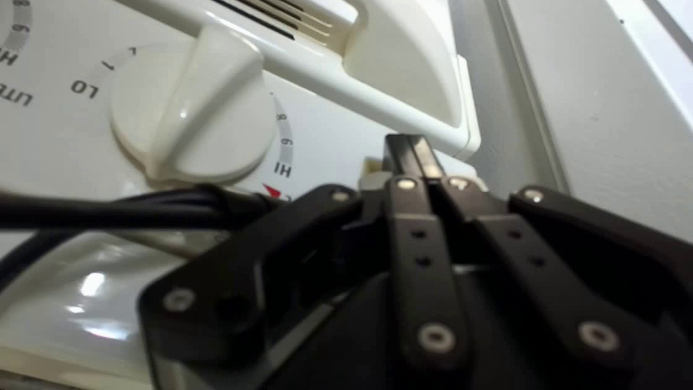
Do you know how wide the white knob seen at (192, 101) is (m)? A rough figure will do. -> Somewhere near 0.05 meters.
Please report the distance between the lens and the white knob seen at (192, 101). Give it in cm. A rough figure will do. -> About 14 centimeters.
